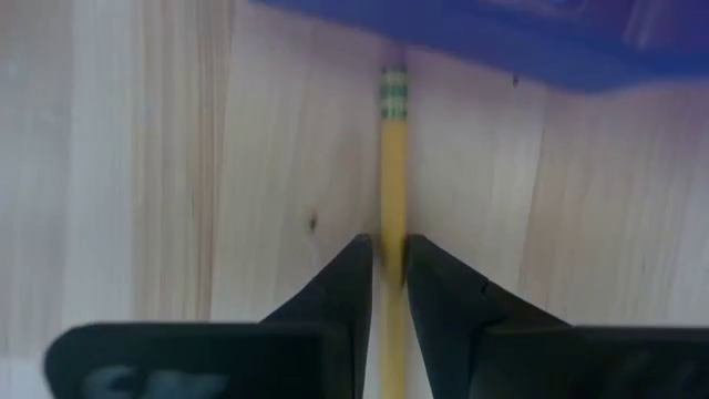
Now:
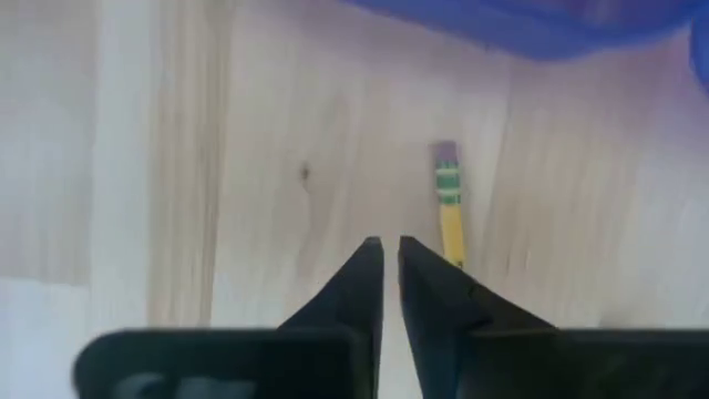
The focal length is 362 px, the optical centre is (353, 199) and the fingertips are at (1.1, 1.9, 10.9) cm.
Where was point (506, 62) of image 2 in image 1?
[539, 97]
